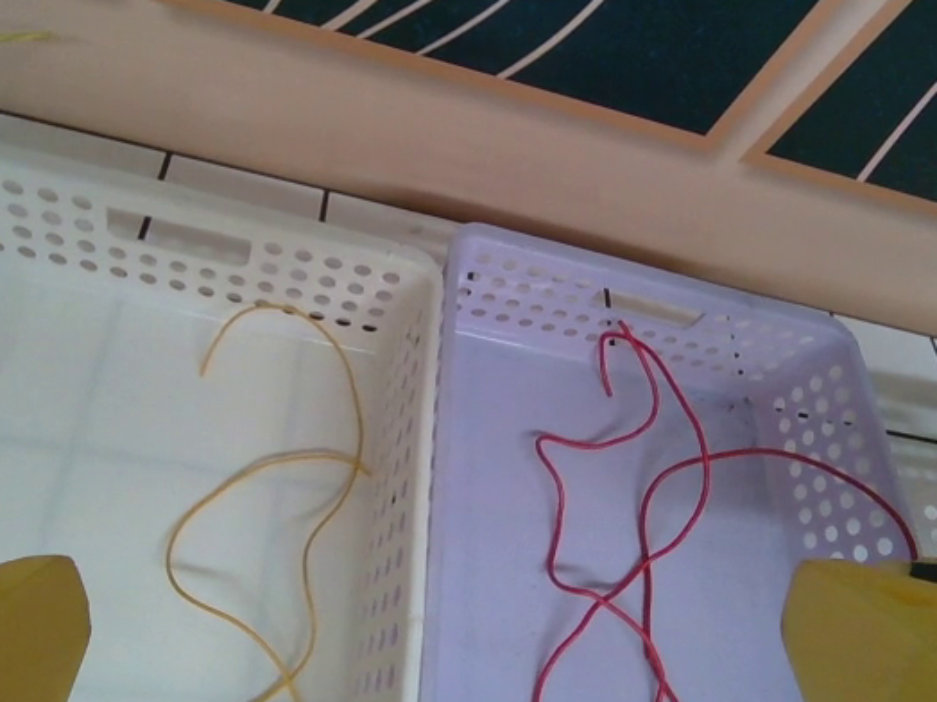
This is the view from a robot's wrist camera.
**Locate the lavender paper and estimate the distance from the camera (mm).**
Not in the image.

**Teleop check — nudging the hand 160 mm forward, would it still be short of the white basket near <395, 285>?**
Yes.

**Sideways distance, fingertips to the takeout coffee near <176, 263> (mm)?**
Not in the image.

